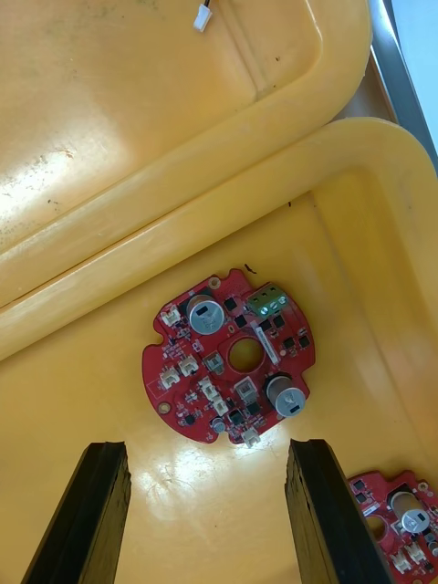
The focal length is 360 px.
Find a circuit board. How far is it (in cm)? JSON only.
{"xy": [193, 380], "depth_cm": 18.4}
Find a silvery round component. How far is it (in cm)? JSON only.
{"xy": [203, 315], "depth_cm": 17.1}
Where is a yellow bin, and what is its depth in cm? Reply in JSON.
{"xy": [114, 149], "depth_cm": 16.5}
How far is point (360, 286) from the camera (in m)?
0.181
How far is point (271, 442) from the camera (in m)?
0.215
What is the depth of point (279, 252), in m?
0.184
